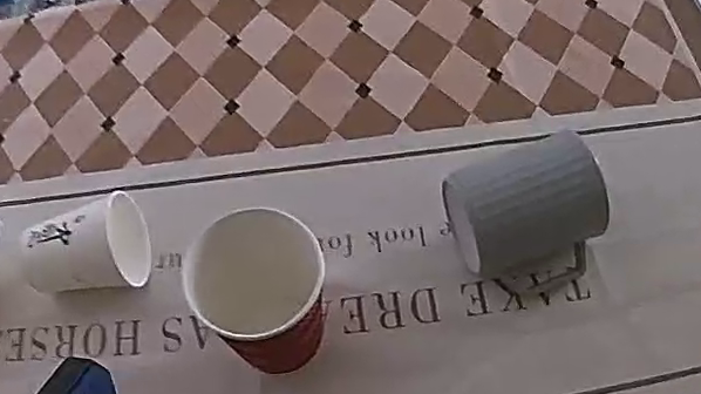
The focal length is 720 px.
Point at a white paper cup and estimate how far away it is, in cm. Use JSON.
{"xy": [97, 243], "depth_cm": 49.7}
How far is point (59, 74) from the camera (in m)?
0.69
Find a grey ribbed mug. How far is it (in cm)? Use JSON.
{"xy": [526, 205], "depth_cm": 50.2}
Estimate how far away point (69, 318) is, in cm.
53.2
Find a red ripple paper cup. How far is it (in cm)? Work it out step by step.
Pixel: (253, 270)
Endpoints: (184, 290), (321, 290)
Span in the image = 321 − 184 = 137 px
Actual span ≈ 8.8 cm
Distance = focal length × actual span / span in the image = 720 × 8.8 / 137 = 46.2 cm
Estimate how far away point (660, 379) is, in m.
0.50
